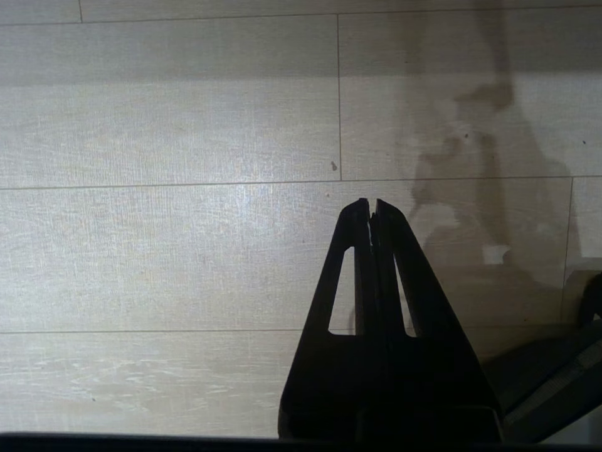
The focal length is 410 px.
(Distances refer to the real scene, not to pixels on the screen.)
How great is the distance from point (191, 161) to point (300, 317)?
24.3 cm

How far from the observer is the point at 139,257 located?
550 mm

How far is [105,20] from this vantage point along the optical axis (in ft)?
1.644

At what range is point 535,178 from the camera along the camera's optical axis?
0.479 meters

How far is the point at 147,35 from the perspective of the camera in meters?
0.499

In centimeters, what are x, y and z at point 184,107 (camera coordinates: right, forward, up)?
(-14.0, 51.0, 14.4)

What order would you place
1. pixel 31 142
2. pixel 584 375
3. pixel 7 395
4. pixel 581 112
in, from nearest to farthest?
1. pixel 584 375
2. pixel 581 112
3. pixel 31 142
4. pixel 7 395

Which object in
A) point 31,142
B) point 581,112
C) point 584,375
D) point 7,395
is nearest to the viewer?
point 584,375

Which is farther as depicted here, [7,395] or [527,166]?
[7,395]

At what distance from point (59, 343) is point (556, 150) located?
701mm

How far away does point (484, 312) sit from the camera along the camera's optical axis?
1.688 feet

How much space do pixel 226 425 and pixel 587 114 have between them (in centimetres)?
62.3

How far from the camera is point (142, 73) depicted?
0.508 m

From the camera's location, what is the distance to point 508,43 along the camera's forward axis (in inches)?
17.92

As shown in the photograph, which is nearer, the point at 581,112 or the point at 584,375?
the point at 584,375

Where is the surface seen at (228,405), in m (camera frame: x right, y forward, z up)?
(-0.100, 0.575, -0.251)

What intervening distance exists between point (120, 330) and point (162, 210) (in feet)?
0.588

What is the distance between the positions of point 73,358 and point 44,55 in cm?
39.5

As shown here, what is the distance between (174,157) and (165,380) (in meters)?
0.305

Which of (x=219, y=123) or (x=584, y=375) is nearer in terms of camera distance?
(x=584, y=375)

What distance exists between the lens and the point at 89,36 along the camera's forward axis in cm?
50.7

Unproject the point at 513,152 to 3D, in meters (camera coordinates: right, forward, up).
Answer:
(0.261, 0.476, 0.090)

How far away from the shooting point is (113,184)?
21.12 inches
